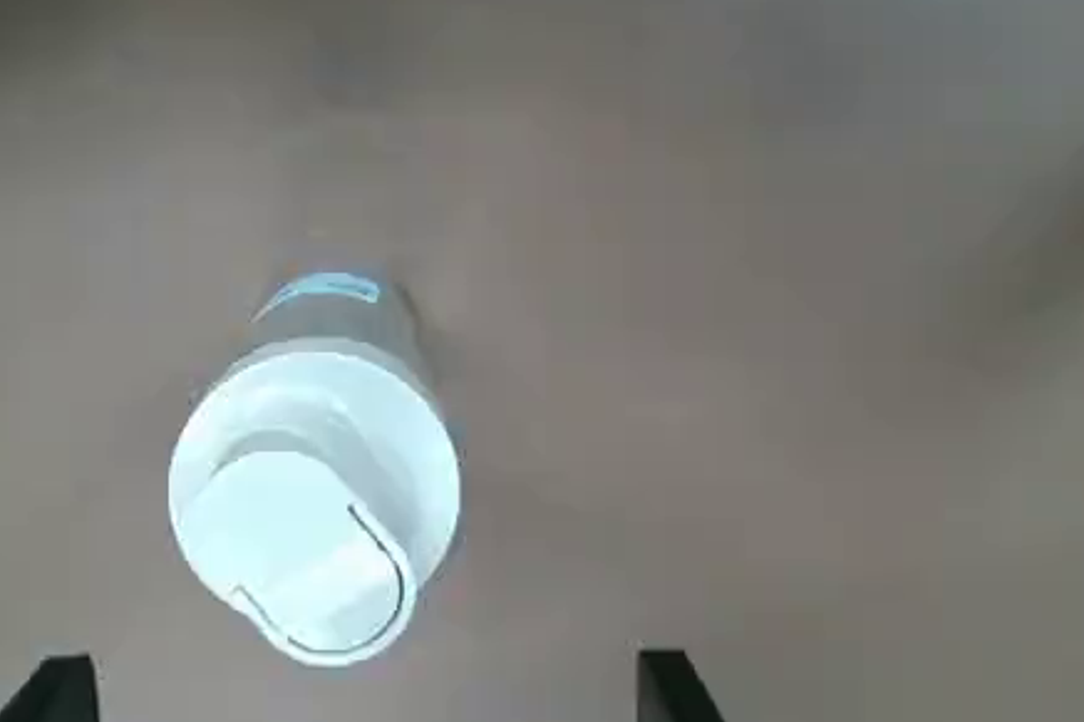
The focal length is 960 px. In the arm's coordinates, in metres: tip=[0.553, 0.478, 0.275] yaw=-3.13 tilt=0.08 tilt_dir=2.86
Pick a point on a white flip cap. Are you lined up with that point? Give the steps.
White flip cap: pixel (318, 512)
Where the gripper would land: (375, 621)
Gap right in the picture ≈ -0.009 m
Gap up in the picture ≈ 0.022 m
Picture right, in the arm's axes = (cos(yaw), sin(yaw)) = (cos(-3.13), sin(-3.13)) = (-1.000, -0.012)
Picture up, in the arm's axes = (-sin(yaw), cos(yaw)) = (0.012, -1.000)
Move = gap right × picture right + gap up × picture up = -0.009 × (-1.000, -0.012) + 0.022 × (0.012, -1.000) = (0.009, -0.022) m
Target = tip + move = (0.553, 0.478) + (0.009, -0.022) = (0.562, 0.456) m
Length of the move = √(0.009² + (-0.022)²) = 0.024 m
Lined up (within 0.02 m)? 0.024 ≥ 0.02, so no
